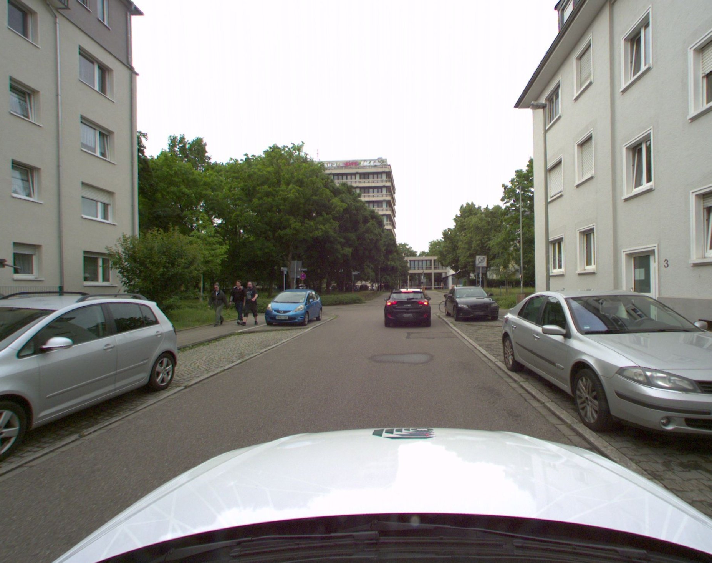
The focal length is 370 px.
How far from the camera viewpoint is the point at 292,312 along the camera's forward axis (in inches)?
614

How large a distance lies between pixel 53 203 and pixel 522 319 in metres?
17.2

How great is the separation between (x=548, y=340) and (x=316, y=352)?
5794mm

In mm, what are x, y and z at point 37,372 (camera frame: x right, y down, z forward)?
(-3354, 962, 4413)

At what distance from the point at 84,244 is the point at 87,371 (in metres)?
14.1

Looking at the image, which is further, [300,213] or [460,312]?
[300,213]

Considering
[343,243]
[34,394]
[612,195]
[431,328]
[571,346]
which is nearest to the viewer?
[571,346]

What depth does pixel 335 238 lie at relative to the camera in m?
37.4

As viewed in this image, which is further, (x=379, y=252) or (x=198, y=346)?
(x=379, y=252)

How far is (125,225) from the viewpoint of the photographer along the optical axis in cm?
1895

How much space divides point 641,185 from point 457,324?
24.3 ft

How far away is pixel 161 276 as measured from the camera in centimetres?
1576

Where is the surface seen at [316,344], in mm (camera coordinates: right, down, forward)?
(-1017, 1755, 10619)

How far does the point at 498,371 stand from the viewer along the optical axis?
634 centimetres

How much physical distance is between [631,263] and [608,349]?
858cm

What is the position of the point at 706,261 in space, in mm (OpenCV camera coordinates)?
(7286, -409, 6914)

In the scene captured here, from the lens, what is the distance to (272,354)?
9443mm

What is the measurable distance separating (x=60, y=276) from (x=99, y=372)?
1291 cm

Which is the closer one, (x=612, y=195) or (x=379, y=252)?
(x=612, y=195)

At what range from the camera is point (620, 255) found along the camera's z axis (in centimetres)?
1015

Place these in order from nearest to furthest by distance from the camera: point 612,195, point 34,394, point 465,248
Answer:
point 34,394, point 612,195, point 465,248

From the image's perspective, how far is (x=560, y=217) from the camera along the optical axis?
1395 centimetres

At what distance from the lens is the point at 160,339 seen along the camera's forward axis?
6.58 metres
